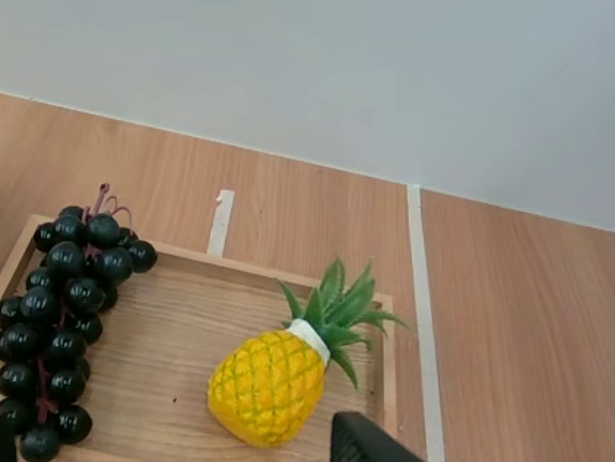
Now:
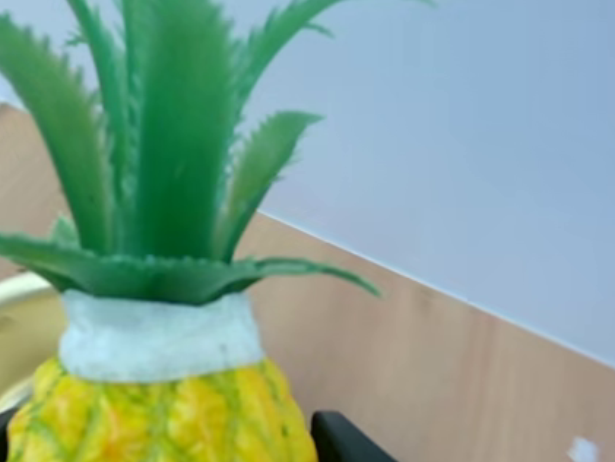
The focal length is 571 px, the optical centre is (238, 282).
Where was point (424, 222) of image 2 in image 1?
[86, 60]
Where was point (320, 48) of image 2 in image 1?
out of view
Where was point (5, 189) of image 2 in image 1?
out of view
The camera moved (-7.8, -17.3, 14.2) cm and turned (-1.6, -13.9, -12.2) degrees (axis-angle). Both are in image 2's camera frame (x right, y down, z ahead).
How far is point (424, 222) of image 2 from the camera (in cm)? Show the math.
Same point in image 1: (86, 60)
Lens distortion: small
With the camera's turn undone = (86, 60) rotated by (1.6, 13.9, 12.2) degrees = (277, 35)
Parallax in y = 35 - 222 = -187 px
Pixels from centre = 35 - 282 = -247 px
Depth = (focal length · move down - pixels from centre · move ahead) / parallax = (571 · (-17.3) - (-247) · 14.2) / (-187) = (-9878.3 - (-3507.4)) / (-187) = -6370.9 / (-187) = 34.1 cm
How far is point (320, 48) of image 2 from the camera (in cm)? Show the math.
Same point in image 1: out of view, so can't triangulate
Estimated depth ≈ 28.5 cm
